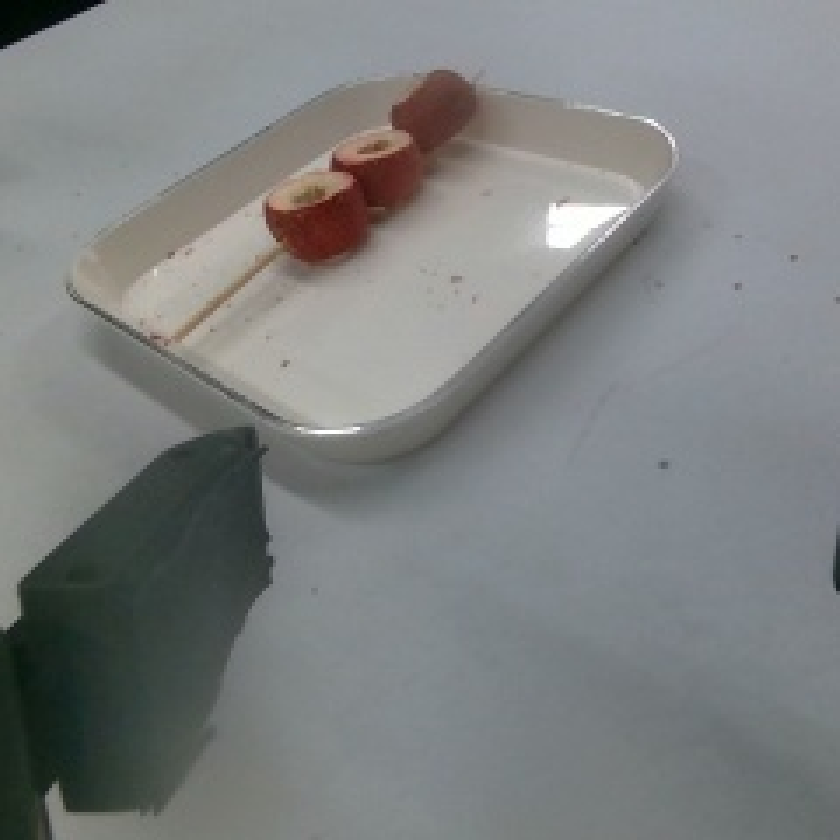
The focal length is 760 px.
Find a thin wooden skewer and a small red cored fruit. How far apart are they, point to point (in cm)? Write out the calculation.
Thin wooden skewer: at (267, 257), depth ≈ 24.3 cm
Small red cored fruit: at (316, 201), depth ≈ 22.5 cm
Gap in the image plane ≈ 2.3 cm
Depth gap = 24.3 - 22.5 = 1.8 cm
Straight-line distance = √(gap in the image plane² + depth gap²) = √(2.3² + 1.8²) = 2.9 cm
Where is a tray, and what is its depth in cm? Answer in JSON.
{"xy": [355, 344], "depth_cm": 20.8}
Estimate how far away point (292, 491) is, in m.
0.180
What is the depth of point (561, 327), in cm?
20.2
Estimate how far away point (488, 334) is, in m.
0.201
